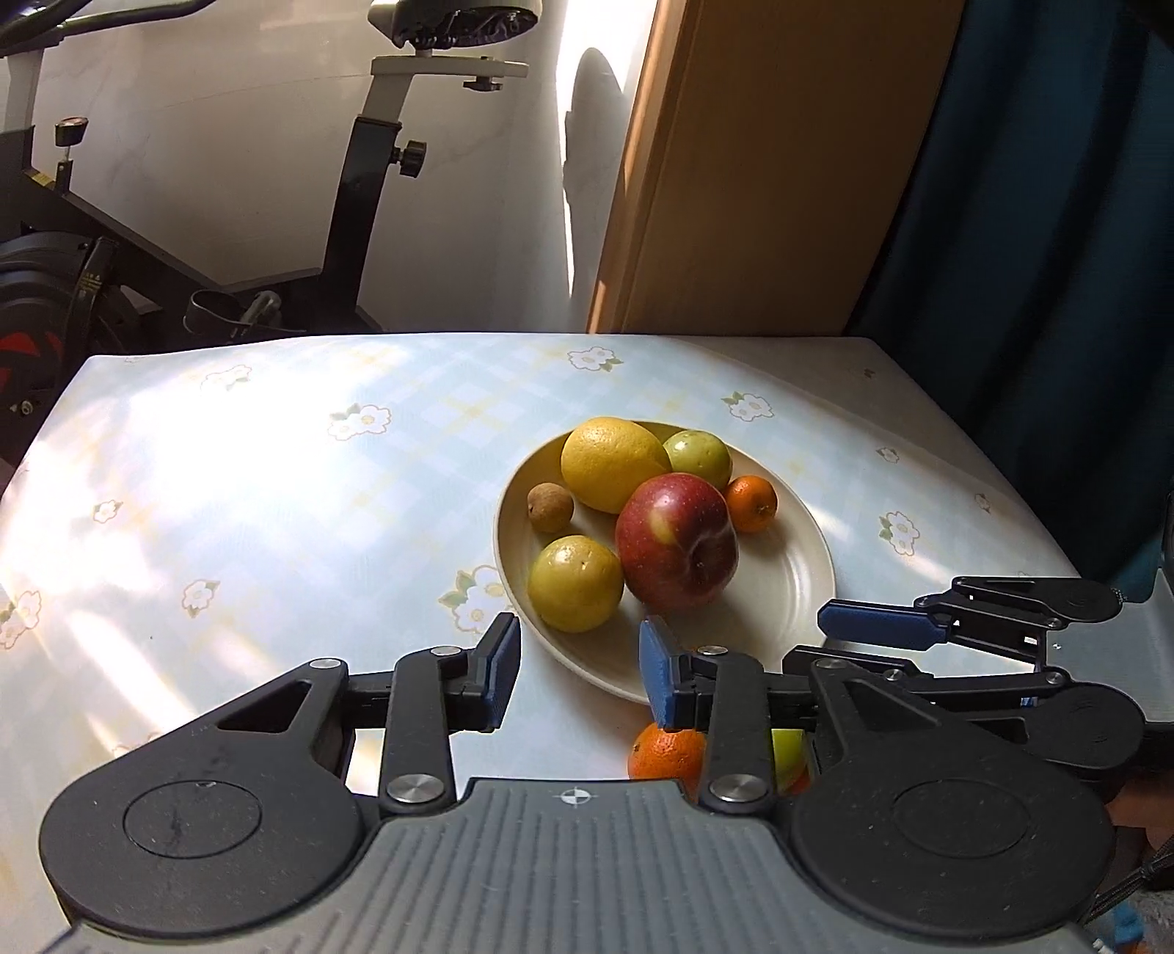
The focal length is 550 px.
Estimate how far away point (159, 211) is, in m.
0.693
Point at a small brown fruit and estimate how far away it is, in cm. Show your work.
Location: (551, 507)
Edge pixels: (527, 509), (574, 509)
Apparent span = 574 − 527 = 47 px
True span ≈ 2.5 cm
Depth = focal length × true span / apparent span = 550 × 2.5 / 47 = 29.3 cm
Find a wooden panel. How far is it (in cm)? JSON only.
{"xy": [771, 183], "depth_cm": 43.8}
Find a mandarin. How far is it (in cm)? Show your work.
Location: (751, 503)
Edge pixels: (743, 474), (761, 532)
Apparent span = √((761 − 743)² + (532 − 474)²) = 61 px
True span ≈ 3.7 cm
Depth = focal length × true span / apparent span = 550 × 3.7 / 61 = 33.4 cm
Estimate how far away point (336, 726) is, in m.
0.081
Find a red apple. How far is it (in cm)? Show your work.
Location: (676, 539)
Edge pixels: (656, 476), (695, 607)
Apparent span = √((695 − 656)² + (607 − 476)²) = 137 px
True span ≈ 6.7 cm
Depth = focal length × true span / apparent span = 550 × 6.7 / 137 = 26.9 cm
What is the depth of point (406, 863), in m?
0.046
